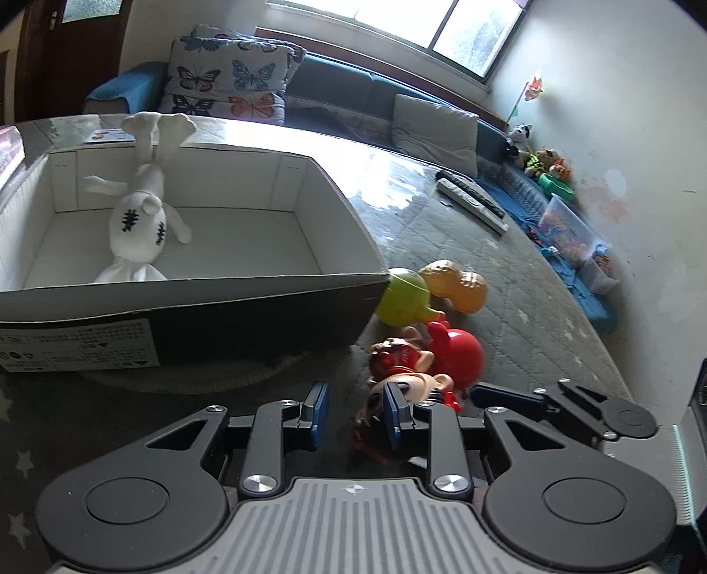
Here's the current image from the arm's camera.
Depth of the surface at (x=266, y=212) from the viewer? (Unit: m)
roughly 0.331 meters
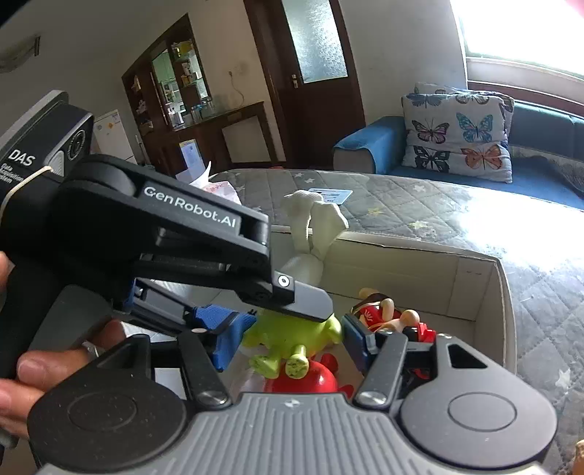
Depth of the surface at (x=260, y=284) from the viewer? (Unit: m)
roughly 0.116 meters
